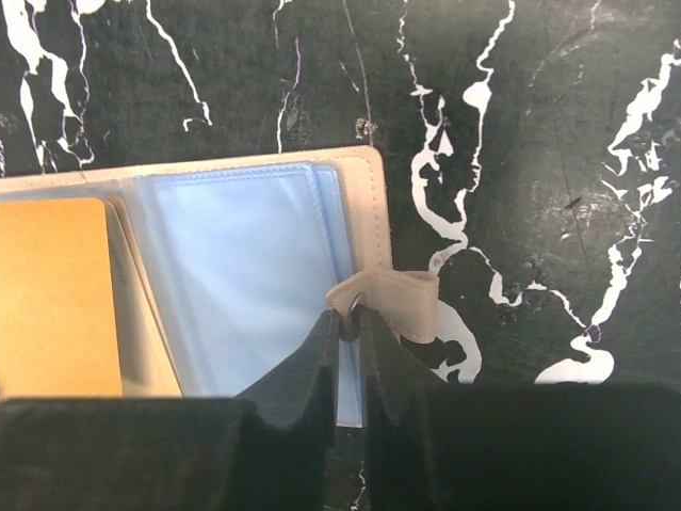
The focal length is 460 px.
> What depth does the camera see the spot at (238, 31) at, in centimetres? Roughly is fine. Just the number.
13
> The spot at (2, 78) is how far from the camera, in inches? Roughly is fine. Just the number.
6
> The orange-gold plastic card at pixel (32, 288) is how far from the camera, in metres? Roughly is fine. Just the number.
0.13
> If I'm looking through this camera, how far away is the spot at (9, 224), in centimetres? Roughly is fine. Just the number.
13
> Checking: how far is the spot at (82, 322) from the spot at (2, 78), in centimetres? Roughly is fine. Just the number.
9
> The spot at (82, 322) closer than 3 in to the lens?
no
